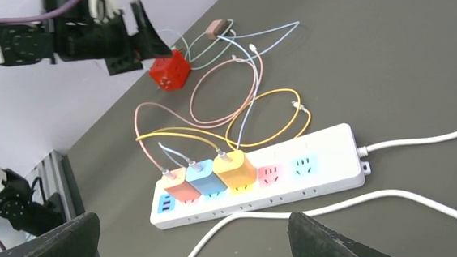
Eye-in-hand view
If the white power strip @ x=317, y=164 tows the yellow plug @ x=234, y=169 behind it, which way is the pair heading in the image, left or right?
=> Right
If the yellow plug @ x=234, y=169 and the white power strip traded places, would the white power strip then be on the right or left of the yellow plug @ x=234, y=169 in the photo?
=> Left
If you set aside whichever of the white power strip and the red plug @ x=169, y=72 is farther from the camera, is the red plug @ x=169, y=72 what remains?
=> No
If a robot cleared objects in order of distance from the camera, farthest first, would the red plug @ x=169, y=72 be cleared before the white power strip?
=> Yes
